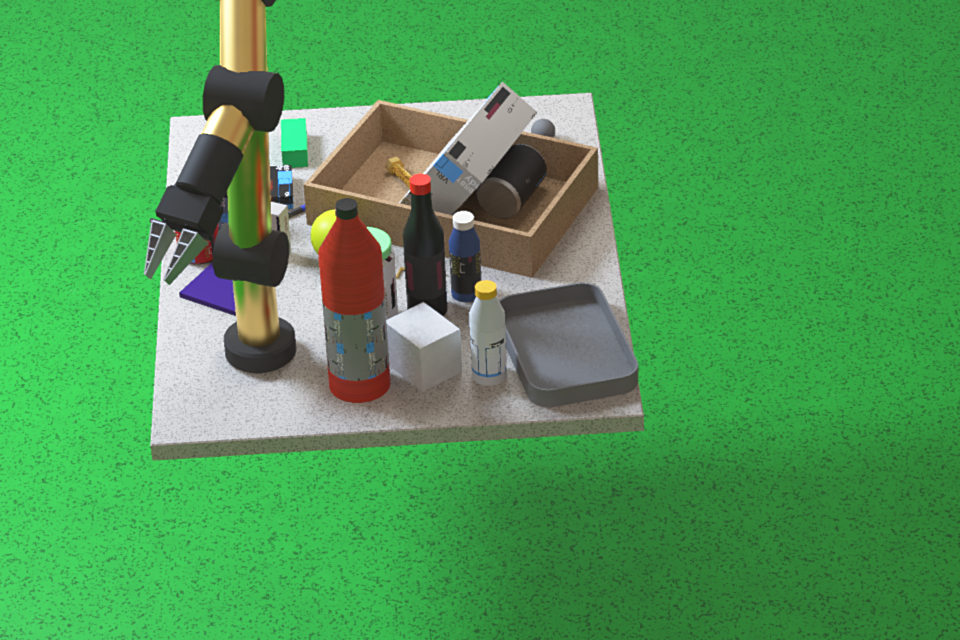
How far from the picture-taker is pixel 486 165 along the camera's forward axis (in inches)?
168.24

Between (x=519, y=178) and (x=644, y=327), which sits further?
(x=644, y=327)

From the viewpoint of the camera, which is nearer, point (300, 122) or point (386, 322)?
point (386, 322)

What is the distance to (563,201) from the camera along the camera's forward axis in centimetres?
433.0

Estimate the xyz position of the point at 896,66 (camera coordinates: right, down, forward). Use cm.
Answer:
(88.7, -54.0, 608.0)

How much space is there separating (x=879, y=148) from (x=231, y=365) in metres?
2.112

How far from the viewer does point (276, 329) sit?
161.76 inches

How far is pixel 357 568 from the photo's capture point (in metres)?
4.845

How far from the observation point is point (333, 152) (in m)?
4.436

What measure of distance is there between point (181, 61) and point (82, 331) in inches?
38.59

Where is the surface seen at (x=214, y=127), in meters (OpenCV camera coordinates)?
(-0.348, -0.253, 3.746)

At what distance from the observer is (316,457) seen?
200.34 inches

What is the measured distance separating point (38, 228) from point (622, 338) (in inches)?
76.38

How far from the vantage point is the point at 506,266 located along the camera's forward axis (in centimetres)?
428.7

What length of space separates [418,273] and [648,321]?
51.14 inches

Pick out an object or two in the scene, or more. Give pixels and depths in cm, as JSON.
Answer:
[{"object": "box", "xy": [424, 346], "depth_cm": 402.2}, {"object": "ball", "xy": [543, 128], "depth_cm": 454.6}]

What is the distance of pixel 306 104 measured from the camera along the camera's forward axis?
6.039 metres
